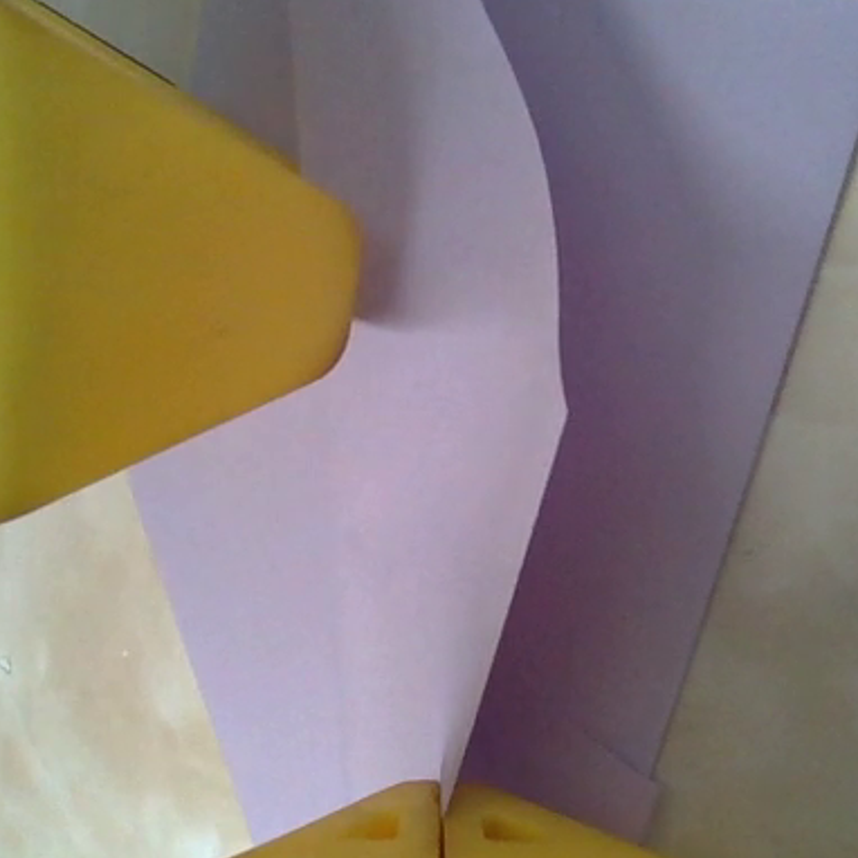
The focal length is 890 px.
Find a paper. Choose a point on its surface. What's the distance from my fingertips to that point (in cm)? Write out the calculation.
Where the fingertips would meet: pixel (437, 830), depth: about 9.3 cm
Paper: pixel (338, 533), depth: about 11.8 cm
Ahead = object depth - fingertip depth = 11.8 - 9.3 = 2.5 cm
Right of the fingertips: about -1.3 cm
Down from the fingertips: about -3.0 cm
Straight-line distance = sqrt(ahead^2 + right^2 + down^2) = sqrt(2.5^2 + (-1.3)^2 + (-3.0)^2) = 4.1 cm
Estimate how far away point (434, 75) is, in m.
0.10
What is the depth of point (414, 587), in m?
0.11
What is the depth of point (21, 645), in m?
0.18
